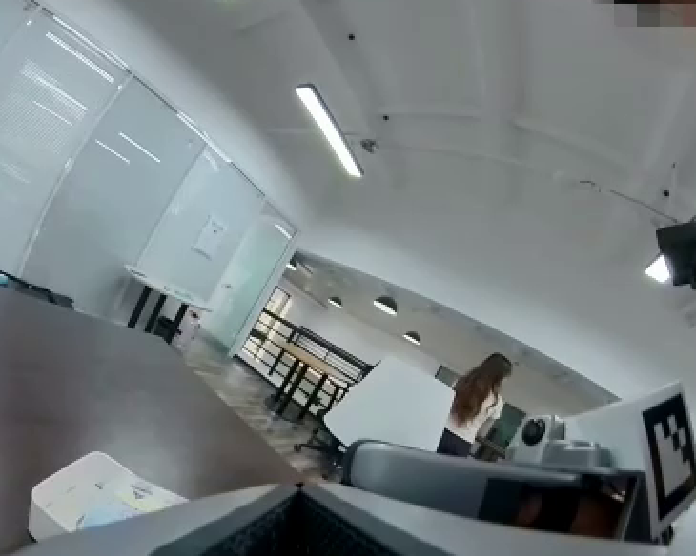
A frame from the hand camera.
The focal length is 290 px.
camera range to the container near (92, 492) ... 17 centimetres
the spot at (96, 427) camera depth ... 32 centimetres
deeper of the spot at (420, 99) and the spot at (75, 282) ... the spot at (420, 99)
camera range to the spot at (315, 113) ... 256 centimetres
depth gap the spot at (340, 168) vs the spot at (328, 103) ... 105 centimetres
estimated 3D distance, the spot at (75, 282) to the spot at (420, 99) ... 389 centimetres
